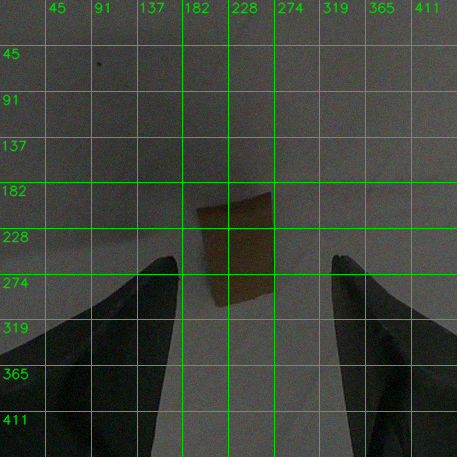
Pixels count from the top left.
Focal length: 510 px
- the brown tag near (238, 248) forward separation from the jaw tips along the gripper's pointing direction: 2 cm
